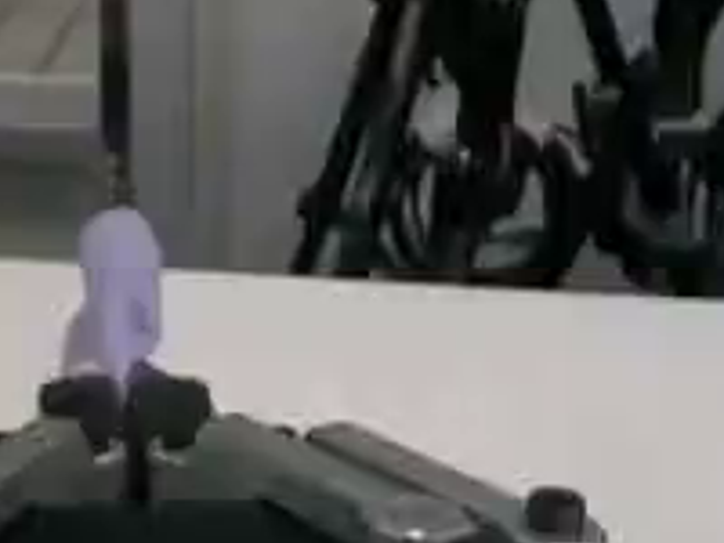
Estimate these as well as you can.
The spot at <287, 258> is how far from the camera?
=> About 1.34 meters
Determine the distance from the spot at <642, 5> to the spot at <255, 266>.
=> About 0.47 meters
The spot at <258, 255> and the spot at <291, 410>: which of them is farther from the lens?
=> The spot at <258, 255>
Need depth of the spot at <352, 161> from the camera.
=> About 1.20 meters
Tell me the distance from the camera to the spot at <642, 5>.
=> About 1.21 meters
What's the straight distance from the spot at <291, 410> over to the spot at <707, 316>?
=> About 0.16 meters
